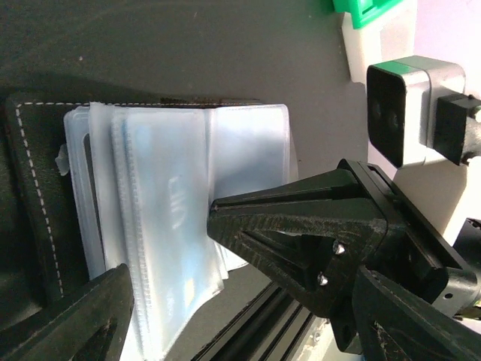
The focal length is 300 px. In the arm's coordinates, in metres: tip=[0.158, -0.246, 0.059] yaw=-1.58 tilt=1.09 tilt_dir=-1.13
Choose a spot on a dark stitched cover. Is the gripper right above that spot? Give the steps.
Dark stitched cover: pixel (34, 195)
Spot straight below the gripper: (163, 265)
Error right in the image ≈ -0.036 m
Error up in the image ≈ 0.029 m
Image right, in the arm's axes = (cos(yaw), sin(yaw)) = (cos(-1.58), sin(-1.58)) = (-0.009, -1.000)
Image up, in the arm's axes = (-sin(yaw), cos(yaw)) = (1.000, -0.009)
Move = error right × image right + error up × image up = -0.036 × (-0.009, -1.000) + 0.029 × (1.000, -0.009) = (0.029, 0.036) m
Goal = tip + move = (0.158, -0.246) + (0.029, 0.036) = (0.187, -0.210) m
Length of the move = √(0.029² + 0.036²) = 0.046 m
Lined up (within 0.02 m)? 0.046 ≥ 0.02, so no
